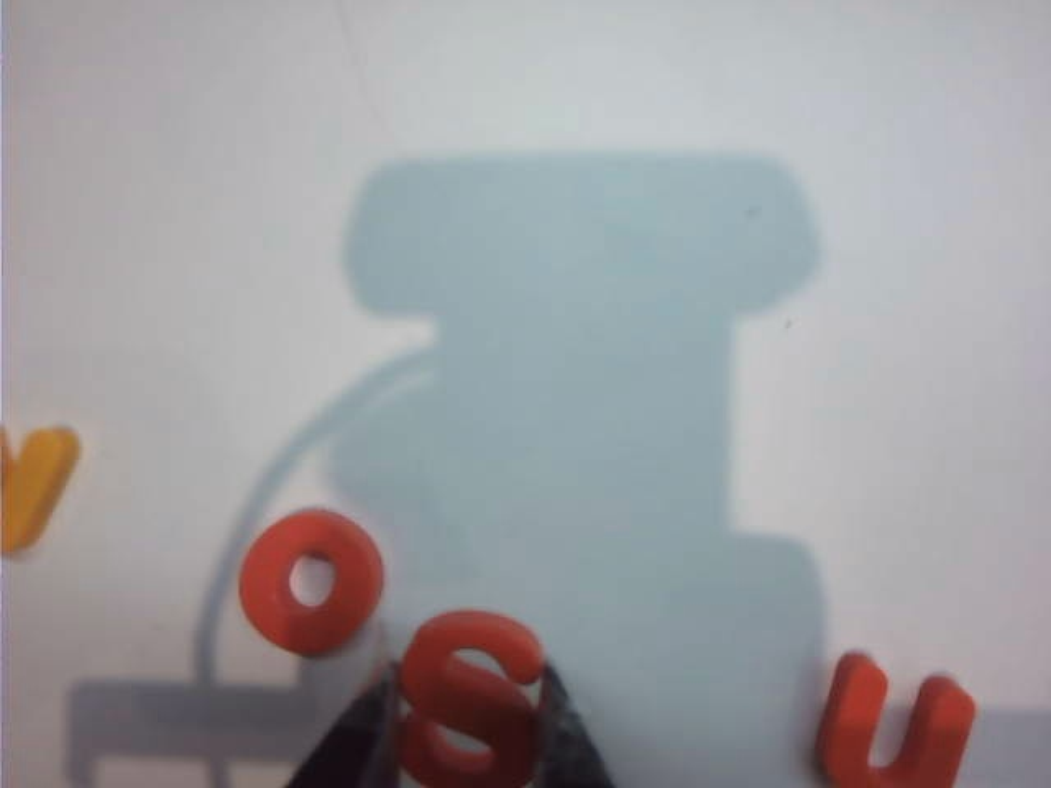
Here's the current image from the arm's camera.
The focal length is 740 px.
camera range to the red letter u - 5 inches
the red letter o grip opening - 1 inch
